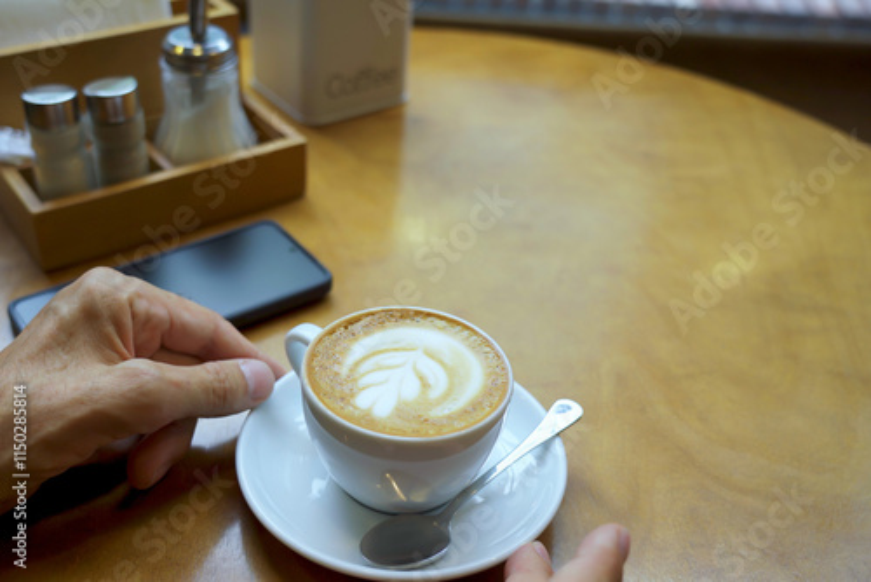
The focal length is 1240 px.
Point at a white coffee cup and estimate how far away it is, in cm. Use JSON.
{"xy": [394, 453], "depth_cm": 50.8}
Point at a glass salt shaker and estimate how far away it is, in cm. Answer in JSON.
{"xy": [56, 142], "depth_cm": 67.8}
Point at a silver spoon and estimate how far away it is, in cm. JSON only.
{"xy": [438, 527], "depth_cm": 53.0}
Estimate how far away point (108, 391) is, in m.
0.523
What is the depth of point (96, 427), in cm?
52.2
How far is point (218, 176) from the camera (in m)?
0.730
